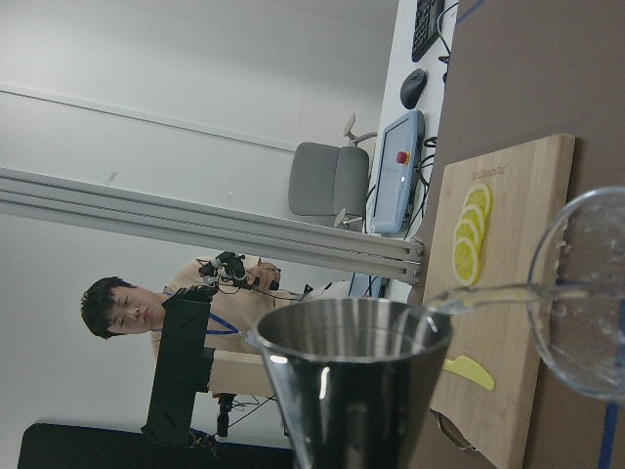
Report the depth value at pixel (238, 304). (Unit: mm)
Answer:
about 1771 mm
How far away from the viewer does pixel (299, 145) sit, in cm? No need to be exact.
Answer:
about 268 cm
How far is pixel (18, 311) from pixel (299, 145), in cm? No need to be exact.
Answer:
about 176 cm
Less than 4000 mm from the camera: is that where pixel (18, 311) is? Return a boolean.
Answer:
true
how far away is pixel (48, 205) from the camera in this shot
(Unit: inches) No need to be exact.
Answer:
about 24 in
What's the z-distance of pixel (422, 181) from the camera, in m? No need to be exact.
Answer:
about 1.00 m
